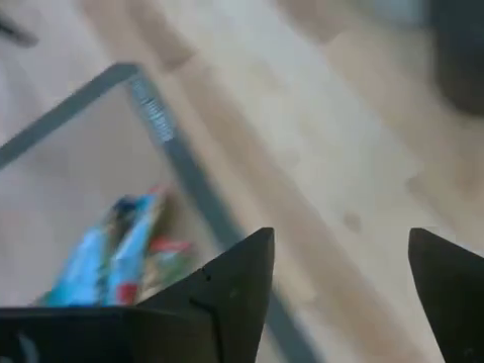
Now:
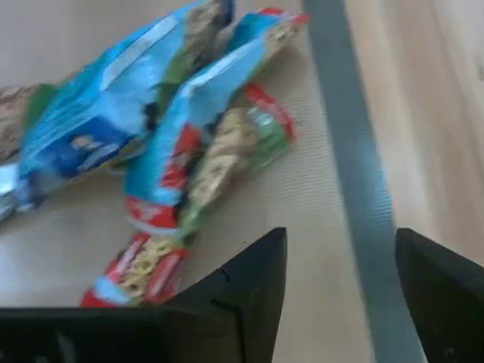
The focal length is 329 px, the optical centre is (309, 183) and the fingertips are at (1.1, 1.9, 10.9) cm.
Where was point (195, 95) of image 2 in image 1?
[121, 262]
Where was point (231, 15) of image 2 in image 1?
[129, 207]
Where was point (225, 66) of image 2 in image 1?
[131, 239]
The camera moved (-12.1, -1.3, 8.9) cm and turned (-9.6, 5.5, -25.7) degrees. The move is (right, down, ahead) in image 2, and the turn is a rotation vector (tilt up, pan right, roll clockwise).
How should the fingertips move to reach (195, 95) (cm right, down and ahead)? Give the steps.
Match in image 1: (121, 262)
Lens distortion: small
Corrected for the turn = (121, 262) rotated by (9.6, -5.5, 25.7) degrees = (74, 109)
Disparity in x = 74 - 195 = -121 px
Pixels from centre = 74 - 309 = -235 px
Depth = (focal length · move right - pixels from centre · move ahead) / disparity = (329 · (-12.1) - (-235) · 8.9) / (-121) = (-3980.9 - (-2091.5)) / (-121) = -1889.4 / (-121) = 15.6 cm
Right of the camera = (x - centre x) · depth / focal length = (195 - 309) · 15.6 / 329 = -5.4 cm
Down from the camera = (y - centre y) · depth / focal length = (95 - 183) · 15.6 / 329 = -4.2 cm
From the fingertips = (right, down, depth) - fingertips = (-5.4, -4.2, 15.6) - (1.1, 1.9, 10.9) = (-6.5, -6.1, 4.7) cm
Between the fingers? no
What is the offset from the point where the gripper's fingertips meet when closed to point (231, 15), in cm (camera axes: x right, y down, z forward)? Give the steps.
Match in image 1: (129, 207)
Lens distortion: small
Corrected for the turn = (129, 207) rotated by (9.6, -5.5, 25.7) degrees = (103, 58)
Disparity in x = 103 - 231 = -128 px
Pixels from centre = 103 - 309 = -206 px
Depth = (focal length · move right - pixels from centre · move ahead) / disparity = (329 · (-12.1) - (-206) · 8.9) / (-128) = (-3980.9 - (-1833.4)) / (-128) = -2147.5 / (-128) = 16.8 cm
Right of the camera = (x - centre x) · depth / focal length = (231 - 309) · 16.8 / 329 = -4.0 cm
Down from the camera = (y - centre y) · depth / focal length = (15 - 183) · 16.8 / 329 = -8.6 cm
From the fingertips = (right, down, depth) - fingertips = (-4.0, -8.6, 16.8) - (1.1, 1.9, 10.9) = (-5.1, -10.5, 5.9) cm
Between the fingers? no
